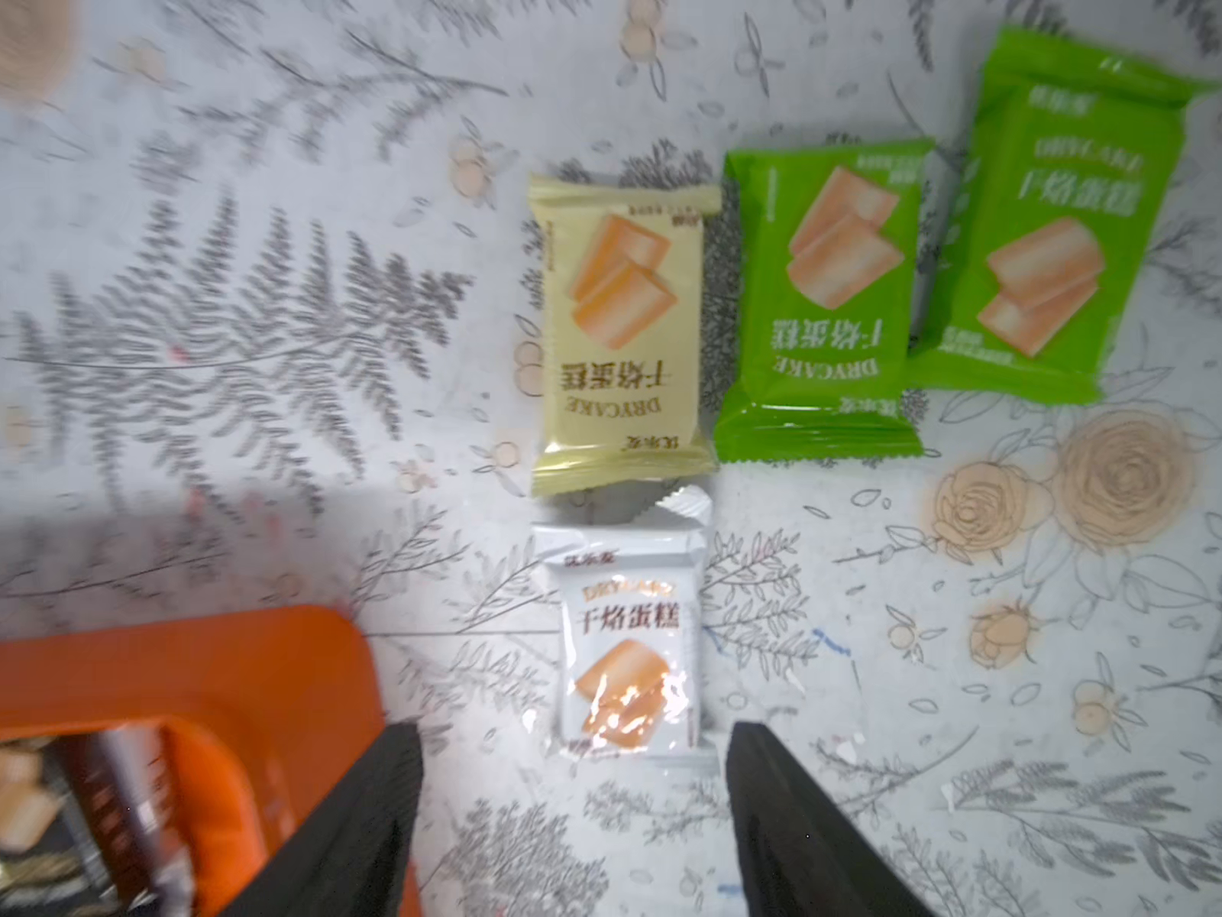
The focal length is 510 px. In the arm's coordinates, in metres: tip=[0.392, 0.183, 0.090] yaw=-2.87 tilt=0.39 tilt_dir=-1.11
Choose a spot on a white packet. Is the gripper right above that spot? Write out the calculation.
White packet: pixel (624, 575)
Spot straight below the gripper: (591, 626)
Offset right in the image ≈ 0.009 m
Offset up in the image ≈ 0.014 m
Image right, in the arm's axes = (cos(yaw), sin(yaw)) = (cos(-2.87), sin(-2.87)) = (-0.963, -0.268)
Image up, in the arm's axes = (-sin(yaw), cos(yaw)) = (0.268, -0.963)
Move = offset right × image right + offset up × image up = 0.009 × (-0.963, -0.268) + 0.014 × (0.268, -0.963) = (-0.005, -0.016) m
New position = tip + move = (0.392, 0.183) + (-0.005, -0.016) = (0.387, 0.167) m
Length of the move = √((-0.005)² + (-0.016)²) = 0.017 m
Lined up (within 0.02 m)? 0.017 < 0.02, so yes
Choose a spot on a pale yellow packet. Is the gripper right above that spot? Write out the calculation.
Pale yellow packet: pixel (624, 237)
Spot straight below the gripper: (591, 626)
Offset right in the image ≈ 0.007 m
Offset up in the image ≈ 0.104 m
Image right, in the arm's axes = (cos(yaw), sin(yaw)) = (cos(-2.87), sin(-2.87)) = (-0.963, -0.268)
Image up, in the arm's axes = (-sin(yaw), cos(yaw)) = (0.268, -0.963)
Move = offset right × image right + offset up × image up = 0.007 × (-0.963, -0.268) + 0.104 × (0.268, -0.963) = (0.021, -0.102) m
New position = tip + move = (0.392, 0.183) + (0.021, -0.102) = (0.413, 0.081) m
Length of the move = √(0.021² + (-0.102)²) = 0.104 m
Lined up (within 0.02 m)? 0.104 ≥ 0.02, so no
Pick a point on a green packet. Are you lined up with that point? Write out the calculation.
Green packet: pixel (1078, 122)
Spot straight below the gripper: (591, 626)
Offset right in the image ≈ 0.121 m
Offset up in the image ≈ 0.128 m
Image right, in the arm's axes = (cos(yaw), sin(yaw)) = (cos(-2.87), sin(-2.87)) = (-0.963, -0.268)
Image up, in the arm's axes = (-sin(yaw), cos(yaw)) = (0.268, -0.963)
Move = offset right × image right + offset up × image up = 0.121 × (-0.963, -0.268) + 0.128 × (0.268, -0.963) = (-0.082, -0.156) m
New position = tip + move = (0.392, 0.183) + (-0.082, -0.156) = (0.310, 0.027) m
Length of the move = √((-0.082)² + (-0.156)²) = 0.176 m
Lined up (within 0.02 m)? 0.176 ≥ 0.02, so no
